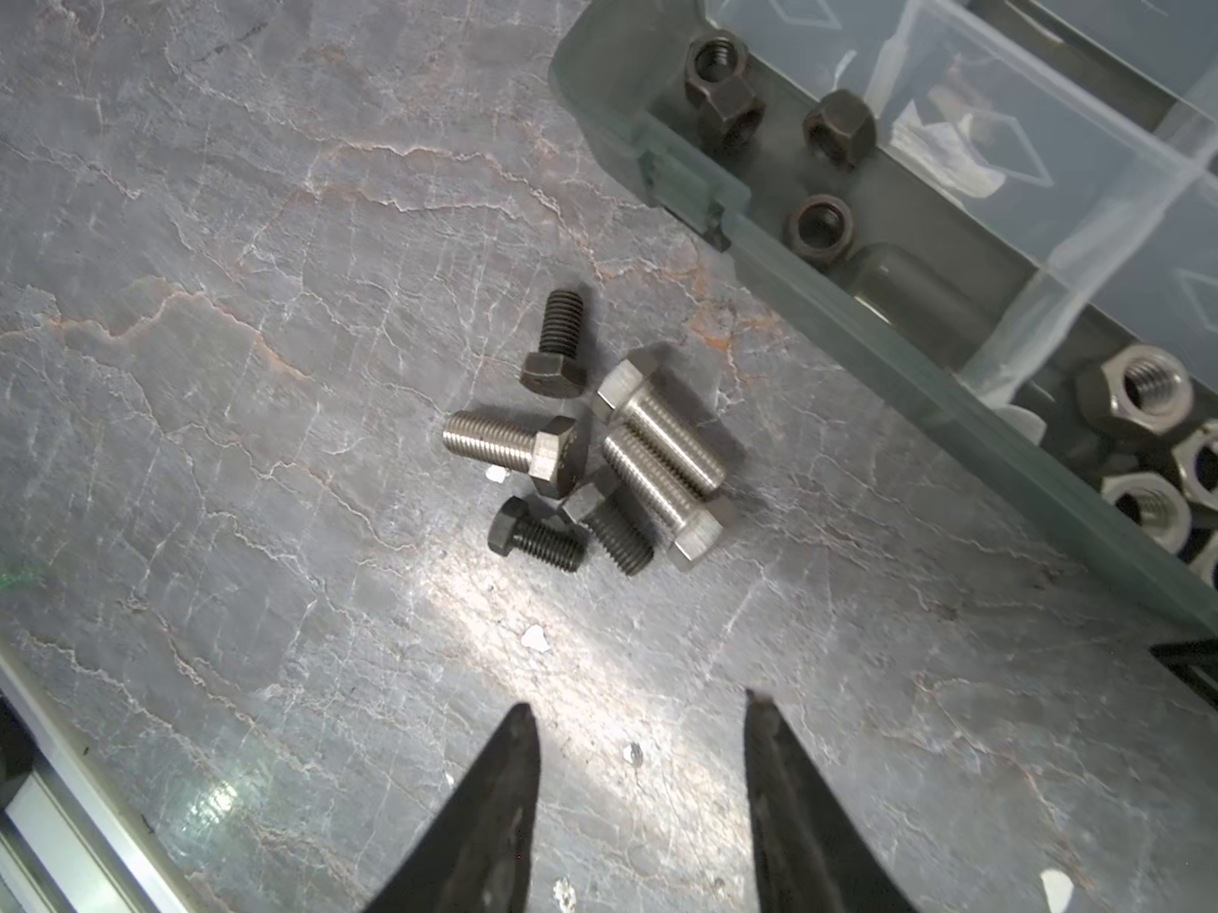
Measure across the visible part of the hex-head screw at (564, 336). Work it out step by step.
Physical span ≈ 3.7 cm
Edges: (548, 396), (577, 293)
Apparent span = √((577 - 548)² + (396 - 293)²) = 107 px
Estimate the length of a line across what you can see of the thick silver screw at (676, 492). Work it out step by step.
Physical span ≈ 4.0 cm
Edges: (643, 441), (712, 549)
Apparent span = √((712 - 643)² + (549 - 441)²) = 128 px
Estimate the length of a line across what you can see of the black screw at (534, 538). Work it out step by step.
Physical span ≈ 3.3 cm
Edges: (494, 518), (580, 561)
Apparent span = √((580 - 494)² + (561 - 518)²) = 96 px
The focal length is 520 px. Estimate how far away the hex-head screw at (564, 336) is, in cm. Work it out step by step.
Distance from the camera = focal length × physical span / apparent span = 520 × 3.7 / 107 = 18.0 cm
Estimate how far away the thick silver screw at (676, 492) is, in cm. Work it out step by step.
Distance from the camera = focal length × physical span / apparent span = 520 × 4.0 / 128 = 16.2 cm
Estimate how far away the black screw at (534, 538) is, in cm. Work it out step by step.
Distance from the camera = focal length × physical span / apparent span = 520 × 3.3 / 96 = 17.9 cm
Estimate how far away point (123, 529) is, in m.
0.227
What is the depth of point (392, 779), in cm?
19.7
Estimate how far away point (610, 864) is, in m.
0.180
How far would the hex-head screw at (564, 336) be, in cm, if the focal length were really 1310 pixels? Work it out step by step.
Distance from the camera = focal length × physical span / apparent span = 1310 × 3.7 / 107 = 45.3 cm
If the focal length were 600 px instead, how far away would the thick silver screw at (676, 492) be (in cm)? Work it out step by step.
Distance from the camera = focal length × physical span / apparent span = 600 × 4.0 / 128 = 18.8 cm
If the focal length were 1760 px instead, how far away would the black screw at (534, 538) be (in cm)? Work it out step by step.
Distance from the camera = focal length × physical span / apparent span = 1760 × 3.3 / 96 = 60.5 cm
